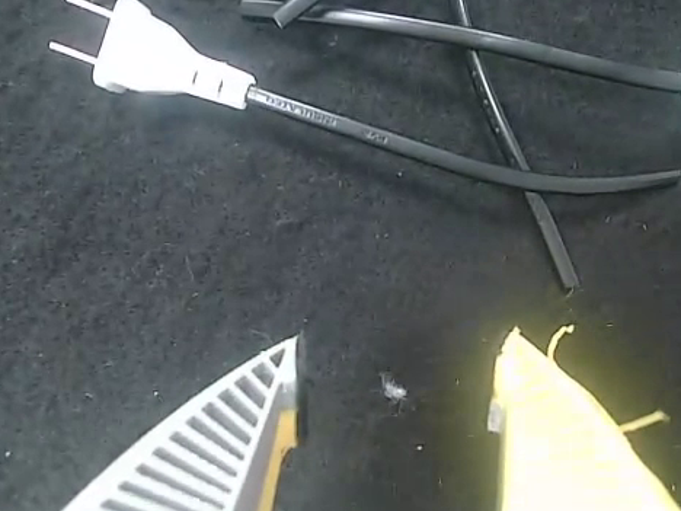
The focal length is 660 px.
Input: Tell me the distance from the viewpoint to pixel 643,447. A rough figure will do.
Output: 18 cm
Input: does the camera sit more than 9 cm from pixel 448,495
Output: yes
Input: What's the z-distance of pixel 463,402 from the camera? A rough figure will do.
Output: 17 cm
